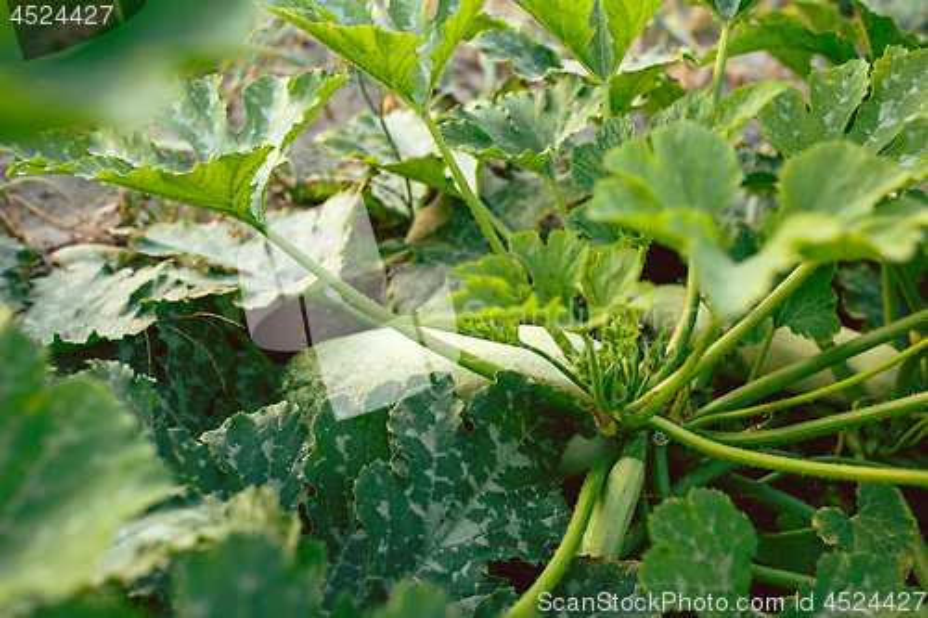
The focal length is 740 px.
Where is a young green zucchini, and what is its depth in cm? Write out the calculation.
Location: (617, 503)
Edge pixels: (596, 555), (643, 433)
Size in pixels = √((643 − 596)² + (555 − 433)²) = 131 px
Real size ≈ 12.9 cm
Depth = focal length × real size ÷ size in pixels = 740 × 12.9 ÷ 131 = 72.9 cm
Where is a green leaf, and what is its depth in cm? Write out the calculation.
Location: (266, 258)
Edge pixels: (134, 249), (373, 242)
Size in pixels = √((373 − 134)² + (249 − 242)²) = 239 px
Real size ≈ 32.8 cm
Depth = focal length × real size ÷ size in pixels = 740 × 32.8 ÷ 239 = 101.6 cm
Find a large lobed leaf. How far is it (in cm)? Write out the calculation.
Location: (524, 125)
Edge pixels: (448, 141), (598, 106)
Size in pixels = √((598 − 448)² + (141 − 106)²) = 154 px
Real size ≈ 17.0 cm
Depth = focal length × real size ÷ size in pixels = 740 × 17.0 ÷ 154 = 81.7 cm
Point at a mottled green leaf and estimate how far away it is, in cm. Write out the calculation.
Location: (466, 485)
Edge pixels: (381, 578), (555, 390)
Size in pixels = √((555 − 381)² + (578 − 390)²) = 256 px
Real size ≈ 24.6 cm
Depth = focal length × real size ÷ size in pixels = 740 × 24.6 ÷ 256 = 71.1 cm
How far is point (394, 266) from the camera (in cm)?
105.9
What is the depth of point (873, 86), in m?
0.705
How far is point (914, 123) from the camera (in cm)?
67.7
